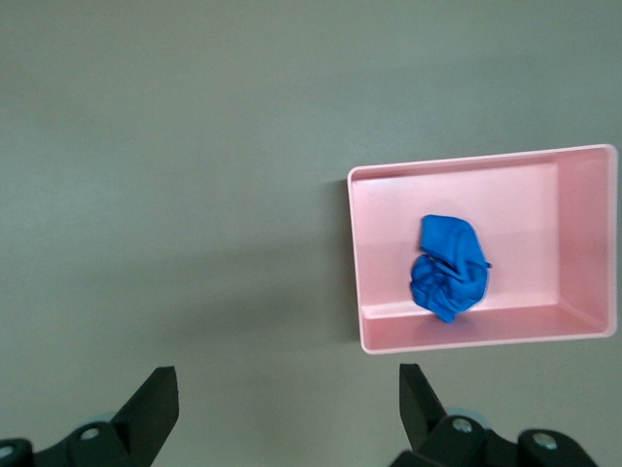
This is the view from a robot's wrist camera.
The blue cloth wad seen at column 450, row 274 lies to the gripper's right.
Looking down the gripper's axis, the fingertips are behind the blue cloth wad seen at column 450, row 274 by 0.346 m.
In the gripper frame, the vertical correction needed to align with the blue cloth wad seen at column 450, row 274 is 0.035 m down.
